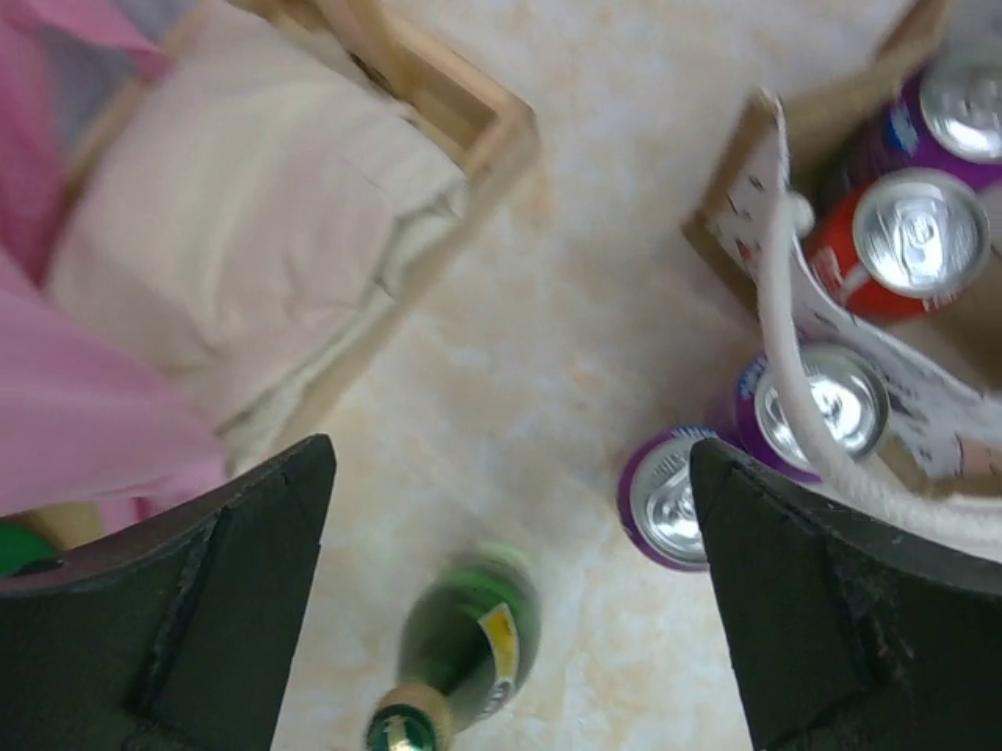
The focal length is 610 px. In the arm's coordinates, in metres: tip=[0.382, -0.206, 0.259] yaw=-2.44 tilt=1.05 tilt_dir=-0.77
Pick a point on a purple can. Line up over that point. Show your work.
Purple can: pixel (847, 387)
Where the gripper would land: (589, 472)
Gap right in the image ~ 0.119 m
Gap up in the image ~ 0.032 m
Image right, in the arm's axes = (cos(yaw), sin(yaw)) = (cos(-2.44), sin(-2.44)) = (-0.764, -0.645)
Image up, in the arm's axes = (-sin(yaw), cos(yaw)) = (0.645, -0.764)
Move = gap right * image right + gap up * image up = 0.119 * (-0.764, -0.645) + 0.032 * (0.645, -0.764) = (-0.070, -0.101) m
Target = tip + move = (0.382, -0.206) + (-0.070, -0.101) = (0.312, -0.307) m
Length of the move = sqrt((-0.070)**2 + (-0.101)**2) = 0.123 m
Lined up already (within 0.02 m)? 0.123 >= 0.02, so no
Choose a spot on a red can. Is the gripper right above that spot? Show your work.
Red can: pixel (905, 241)
Where the gripper would land: (589, 472)
Gap right in the image ~ 0.146 m
Gap up in the image ~ 0.094 m
Image right, in the arm's axes = (cos(yaw), sin(yaw)) = (cos(-2.44), sin(-2.44)) = (-0.764, -0.645)
Image up, in the arm's axes = (-sin(yaw), cos(yaw)) = (0.645, -0.764)
Move = gap right * image right + gap up * image up = 0.146 * (-0.764, -0.645) + 0.094 * (0.645, -0.764) = (-0.051, -0.166) m
Target = tip + move = (0.382, -0.206) + (-0.051, -0.166) = (0.331, -0.372) m
Length of the move = sqrt((-0.051)**2 + (-0.166)**2) = 0.174 m
Lined up (within 0.02 m)? 0.174 >= 0.02, so no
